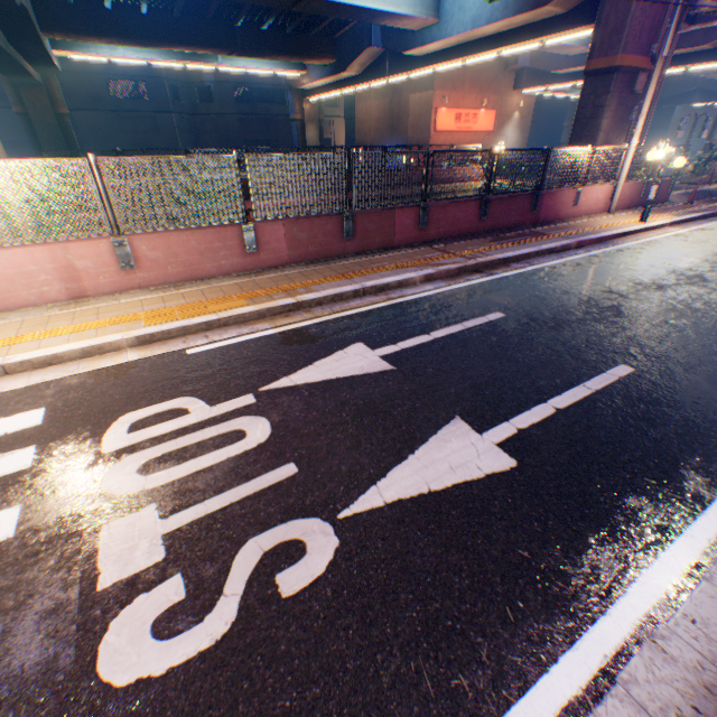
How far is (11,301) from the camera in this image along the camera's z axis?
6.06 m

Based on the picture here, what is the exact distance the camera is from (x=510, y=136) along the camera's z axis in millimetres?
33531

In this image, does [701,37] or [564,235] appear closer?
[564,235]

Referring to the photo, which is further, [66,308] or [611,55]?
[611,55]

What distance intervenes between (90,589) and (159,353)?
3.44m

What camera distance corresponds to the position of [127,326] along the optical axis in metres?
5.61

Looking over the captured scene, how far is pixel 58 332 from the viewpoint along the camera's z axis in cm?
544

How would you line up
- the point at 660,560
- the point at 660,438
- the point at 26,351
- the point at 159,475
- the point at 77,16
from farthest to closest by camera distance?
the point at 77,16
the point at 26,351
the point at 660,438
the point at 159,475
the point at 660,560

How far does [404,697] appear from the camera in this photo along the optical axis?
6.44 ft

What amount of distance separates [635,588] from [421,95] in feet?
115

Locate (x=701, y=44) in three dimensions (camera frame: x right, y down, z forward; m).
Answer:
(19.32, -17.68, 20.17)

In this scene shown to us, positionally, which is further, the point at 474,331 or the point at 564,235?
the point at 564,235

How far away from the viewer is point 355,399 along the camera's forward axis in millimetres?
4277

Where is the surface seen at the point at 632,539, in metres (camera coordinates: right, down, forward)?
(2.08, 1.38, 2.73)

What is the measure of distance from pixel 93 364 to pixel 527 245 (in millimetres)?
10076

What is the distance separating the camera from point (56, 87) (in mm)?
26906

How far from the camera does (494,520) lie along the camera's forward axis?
2.88 m

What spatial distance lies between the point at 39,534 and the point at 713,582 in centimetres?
494

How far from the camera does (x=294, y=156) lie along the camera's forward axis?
718 centimetres

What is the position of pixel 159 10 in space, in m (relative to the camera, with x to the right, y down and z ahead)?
(-11.57, -20.24, 20.86)

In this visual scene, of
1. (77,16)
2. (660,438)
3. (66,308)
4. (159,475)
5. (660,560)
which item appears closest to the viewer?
(660,560)

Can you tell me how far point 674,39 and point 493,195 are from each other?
1126 centimetres

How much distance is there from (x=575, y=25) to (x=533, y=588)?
20859 millimetres
